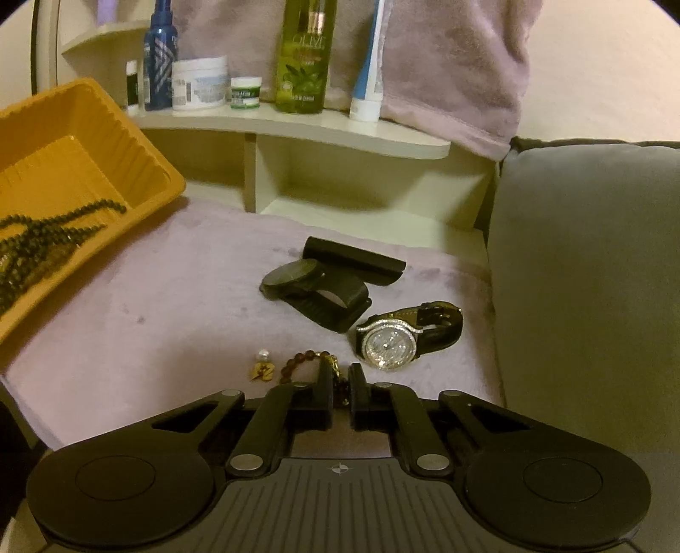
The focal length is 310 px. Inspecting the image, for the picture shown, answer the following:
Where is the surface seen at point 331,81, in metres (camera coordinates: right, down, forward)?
(-0.004, -0.212, 0.268)

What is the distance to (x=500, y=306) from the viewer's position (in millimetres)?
215

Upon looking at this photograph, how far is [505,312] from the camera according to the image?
0.668 ft

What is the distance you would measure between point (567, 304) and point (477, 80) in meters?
0.223

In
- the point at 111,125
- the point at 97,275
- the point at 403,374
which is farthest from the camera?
the point at 111,125

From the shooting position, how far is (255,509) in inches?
1.71

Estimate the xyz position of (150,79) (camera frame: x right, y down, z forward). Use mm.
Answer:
(-214, -248, 258)

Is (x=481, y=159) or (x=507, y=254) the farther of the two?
(x=481, y=159)

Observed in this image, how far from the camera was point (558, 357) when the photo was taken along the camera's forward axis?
136mm

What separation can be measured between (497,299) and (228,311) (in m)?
0.197

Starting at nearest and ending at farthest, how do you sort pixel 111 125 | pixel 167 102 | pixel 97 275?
pixel 97 275
pixel 111 125
pixel 167 102

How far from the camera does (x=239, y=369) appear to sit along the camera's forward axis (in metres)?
0.176

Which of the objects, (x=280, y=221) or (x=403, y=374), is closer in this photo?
(x=403, y=374)

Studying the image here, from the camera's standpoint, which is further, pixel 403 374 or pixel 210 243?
pixel 210 243

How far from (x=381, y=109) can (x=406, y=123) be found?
0.093 feet

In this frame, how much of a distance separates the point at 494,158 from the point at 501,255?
113 millimetres

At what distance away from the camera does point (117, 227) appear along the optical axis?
8.32 inches

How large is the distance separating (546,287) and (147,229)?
0.326 m

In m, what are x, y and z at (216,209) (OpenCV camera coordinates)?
(-0.120, -0.085, 0.298)

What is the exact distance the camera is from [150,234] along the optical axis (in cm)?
25.7

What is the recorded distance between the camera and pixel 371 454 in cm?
14.7

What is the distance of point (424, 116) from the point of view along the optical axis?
0.262m

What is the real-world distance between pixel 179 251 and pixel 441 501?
10.26 inches
